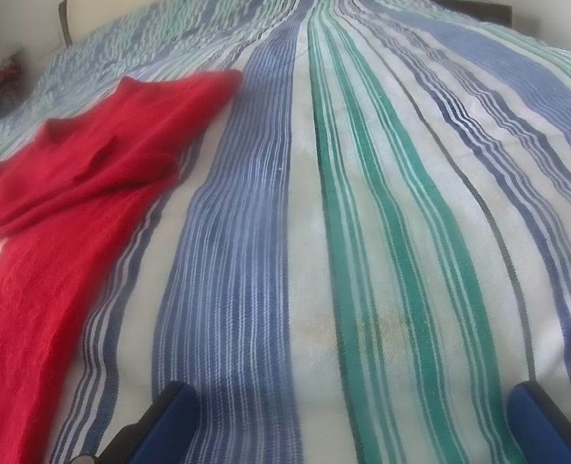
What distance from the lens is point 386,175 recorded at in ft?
0.52

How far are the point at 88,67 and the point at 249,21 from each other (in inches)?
28.48

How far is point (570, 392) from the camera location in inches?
2.65

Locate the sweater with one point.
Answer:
(2, 300)

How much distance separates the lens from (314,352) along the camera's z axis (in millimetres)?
96

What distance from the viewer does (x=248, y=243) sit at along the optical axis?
0.14 metres

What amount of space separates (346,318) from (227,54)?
41.9 cm

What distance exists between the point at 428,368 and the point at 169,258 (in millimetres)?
106

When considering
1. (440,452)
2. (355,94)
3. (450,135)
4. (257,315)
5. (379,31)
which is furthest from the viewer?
(379,31)

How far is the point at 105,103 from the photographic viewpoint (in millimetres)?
367

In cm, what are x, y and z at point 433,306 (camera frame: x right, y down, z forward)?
(4.3, 2.1, 9.8)

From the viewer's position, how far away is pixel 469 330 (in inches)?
3.53

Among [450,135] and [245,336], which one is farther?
[450,135]

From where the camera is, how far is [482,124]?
0.18 meters

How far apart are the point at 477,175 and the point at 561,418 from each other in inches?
4.48

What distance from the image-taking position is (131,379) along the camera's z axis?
0.10 metres

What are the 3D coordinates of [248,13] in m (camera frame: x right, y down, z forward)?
(-0.162, -0.775, 1.136)

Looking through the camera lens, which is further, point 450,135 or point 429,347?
point 450,135
